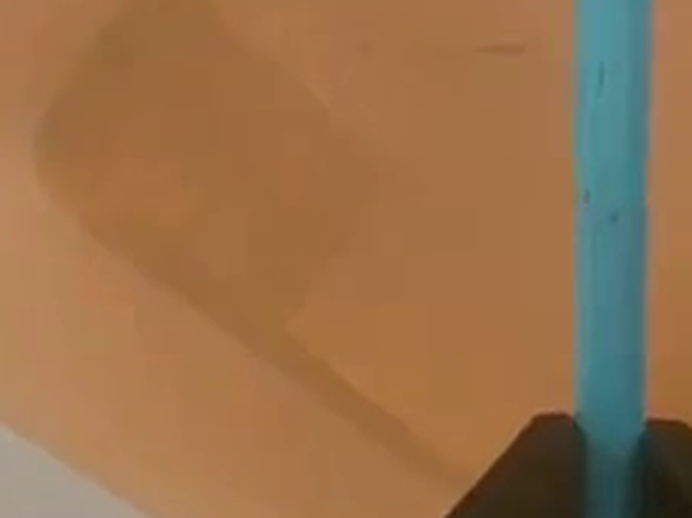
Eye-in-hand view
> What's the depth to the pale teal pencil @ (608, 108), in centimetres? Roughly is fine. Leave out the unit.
9
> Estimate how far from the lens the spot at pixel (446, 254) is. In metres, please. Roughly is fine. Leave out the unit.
0.23
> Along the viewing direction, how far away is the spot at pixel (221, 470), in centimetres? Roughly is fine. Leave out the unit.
25
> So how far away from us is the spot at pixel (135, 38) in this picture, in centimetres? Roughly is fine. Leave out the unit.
23
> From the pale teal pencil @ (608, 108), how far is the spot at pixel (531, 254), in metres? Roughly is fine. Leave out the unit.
0.13
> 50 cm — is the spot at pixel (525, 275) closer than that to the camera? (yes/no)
Yes.
